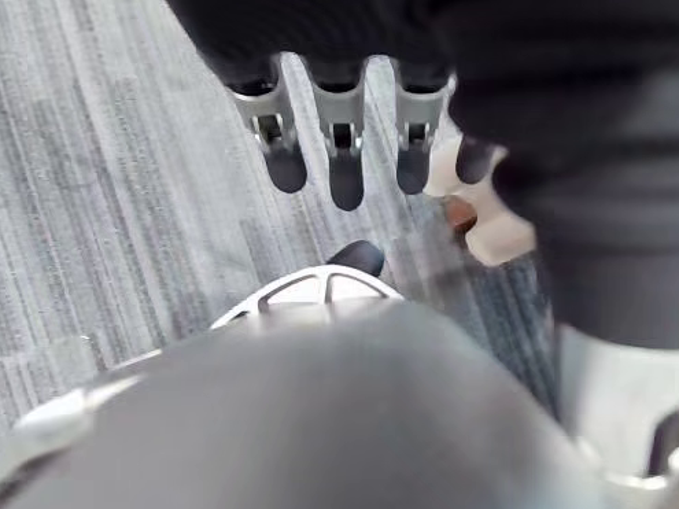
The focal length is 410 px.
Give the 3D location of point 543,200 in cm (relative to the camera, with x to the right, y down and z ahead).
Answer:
(2.9, -0.8, 5.6)

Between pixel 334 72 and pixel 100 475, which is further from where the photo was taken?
pixel 334 72

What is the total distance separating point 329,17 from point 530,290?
0.636 meters

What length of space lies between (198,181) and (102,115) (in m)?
0.144

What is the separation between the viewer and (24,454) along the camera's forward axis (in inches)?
3.72

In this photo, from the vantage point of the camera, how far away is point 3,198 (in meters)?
0.559

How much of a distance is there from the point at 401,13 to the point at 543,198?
1.32 inches

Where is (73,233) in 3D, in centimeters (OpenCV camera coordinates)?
(-32.8, -2.6, 56.2)

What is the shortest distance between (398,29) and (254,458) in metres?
0.072

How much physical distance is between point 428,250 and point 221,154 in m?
0.322

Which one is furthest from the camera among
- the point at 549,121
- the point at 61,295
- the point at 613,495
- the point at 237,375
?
the point at 61,295

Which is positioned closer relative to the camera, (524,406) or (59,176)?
(524,406)

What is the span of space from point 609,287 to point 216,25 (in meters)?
0.082

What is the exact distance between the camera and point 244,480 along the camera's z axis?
63mm

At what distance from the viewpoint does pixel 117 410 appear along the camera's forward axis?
9.2 cm

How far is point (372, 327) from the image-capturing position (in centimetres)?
14.9

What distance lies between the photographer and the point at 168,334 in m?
0.560

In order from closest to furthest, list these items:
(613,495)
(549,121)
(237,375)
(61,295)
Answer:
(549,121) → (613,495) → (237,375) → (61,295)

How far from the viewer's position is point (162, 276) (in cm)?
56.8

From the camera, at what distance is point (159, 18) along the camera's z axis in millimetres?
605

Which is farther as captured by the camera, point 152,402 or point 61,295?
point 61,295

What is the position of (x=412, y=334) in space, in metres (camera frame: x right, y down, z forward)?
(0.023, 0.025, 0.128)

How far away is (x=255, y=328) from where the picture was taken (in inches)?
4.65
